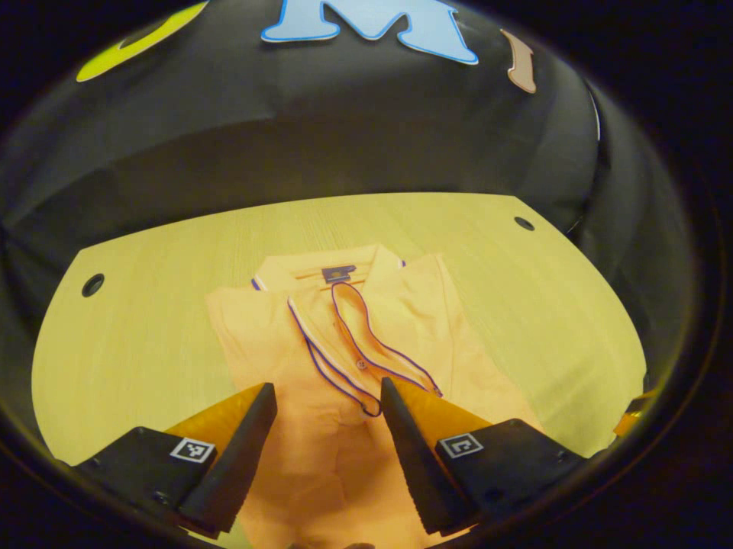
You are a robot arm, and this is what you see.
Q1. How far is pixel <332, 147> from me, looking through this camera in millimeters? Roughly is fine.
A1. Approx. 373mm.

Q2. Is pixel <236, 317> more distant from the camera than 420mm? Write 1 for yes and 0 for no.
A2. 0

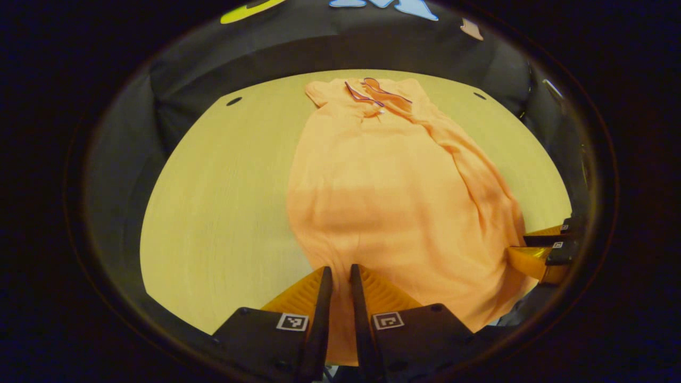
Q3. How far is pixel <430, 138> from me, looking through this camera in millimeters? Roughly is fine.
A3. Approx. 217mm.

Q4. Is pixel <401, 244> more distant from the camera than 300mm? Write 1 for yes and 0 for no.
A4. 0

